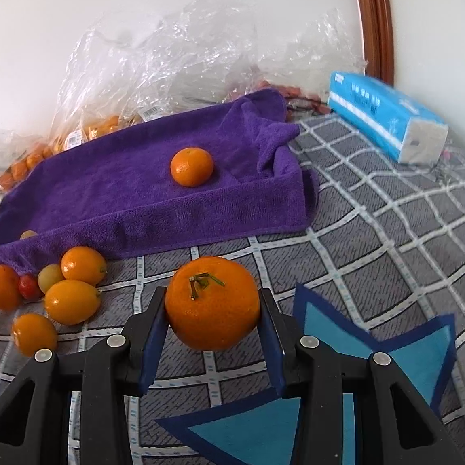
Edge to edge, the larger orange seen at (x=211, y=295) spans 1.5in.
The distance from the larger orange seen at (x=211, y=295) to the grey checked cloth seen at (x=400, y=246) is 5.4in.
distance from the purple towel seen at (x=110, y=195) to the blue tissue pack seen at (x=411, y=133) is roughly 12.5in
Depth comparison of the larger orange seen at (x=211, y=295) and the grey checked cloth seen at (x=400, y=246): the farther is the grey checked cloth.
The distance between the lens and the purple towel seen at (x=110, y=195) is 9.9in.
